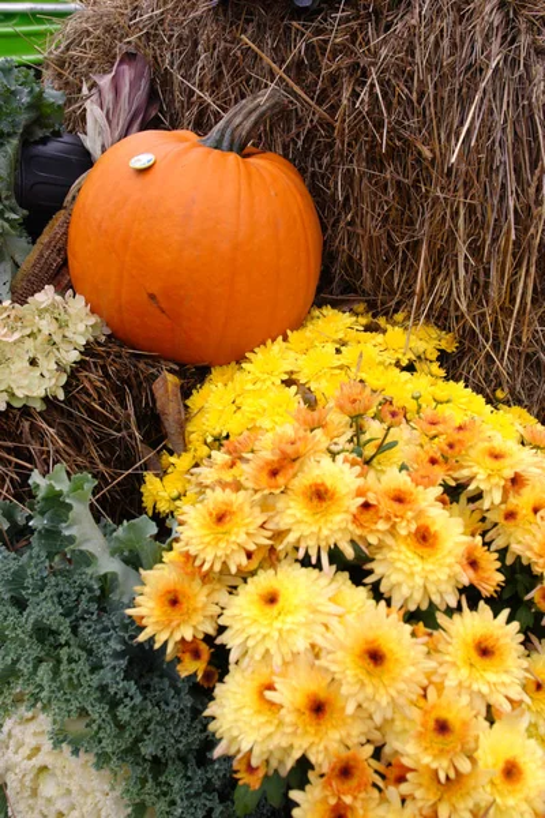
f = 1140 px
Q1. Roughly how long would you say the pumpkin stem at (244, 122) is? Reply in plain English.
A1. It measures roughly 9.6 cm.

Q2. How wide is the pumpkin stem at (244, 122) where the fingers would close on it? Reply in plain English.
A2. About 3.4 cm, judging by the image.

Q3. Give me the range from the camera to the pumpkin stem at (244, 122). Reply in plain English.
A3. Approximately 120.1 cm.

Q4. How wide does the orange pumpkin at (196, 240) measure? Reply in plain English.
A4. Approximately 26.2 cm.

